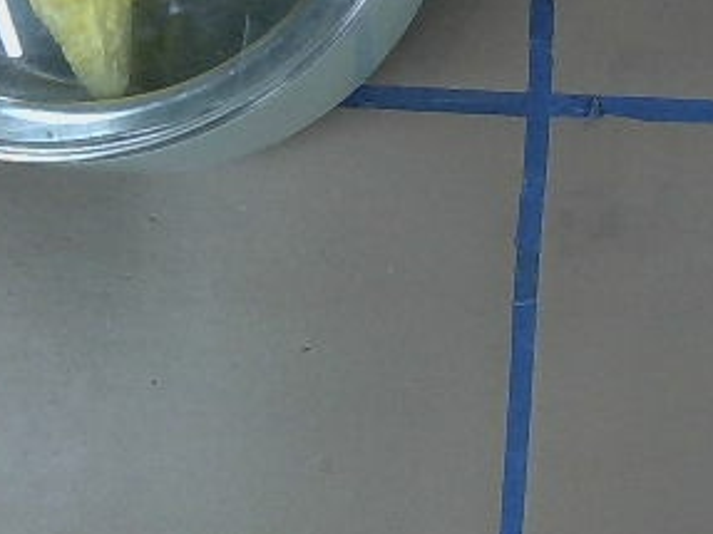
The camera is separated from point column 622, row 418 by 49.3 centimetres.
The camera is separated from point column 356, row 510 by 50.7 centimetres.
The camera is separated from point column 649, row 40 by 47.5 centimetres.
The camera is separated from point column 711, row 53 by 47.3 centimetres.
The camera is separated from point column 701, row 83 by 47.5 centimetres.
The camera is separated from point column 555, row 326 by 49.1 centimetres.
